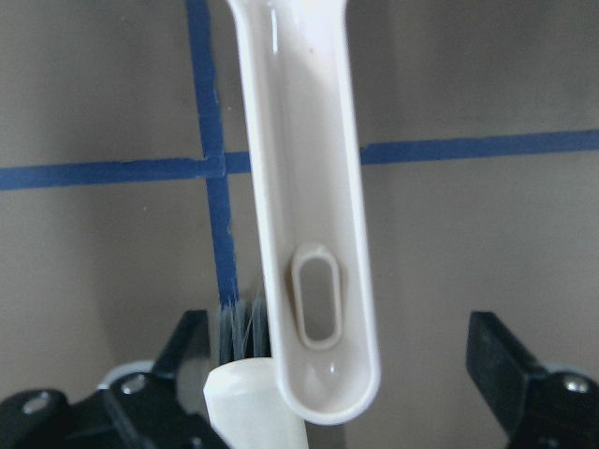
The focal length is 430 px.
Which is nearer to the camera, would you say: the spot at pixel [354, 274] or the spot at pixel [422, 88]?
spot at pixel [354, 274]
Could you estimate how far the spot at pixel [577, 323] is from the camera? (in millimeters) Digits only.
232
what depth is the spot at pixel [162, 374] at
(in millimeters) Digits only.
102
Distance of the spot at pixel [162, 374] relative to the spot at pixel [577, 323]? (in millimeters) Digits only.
223
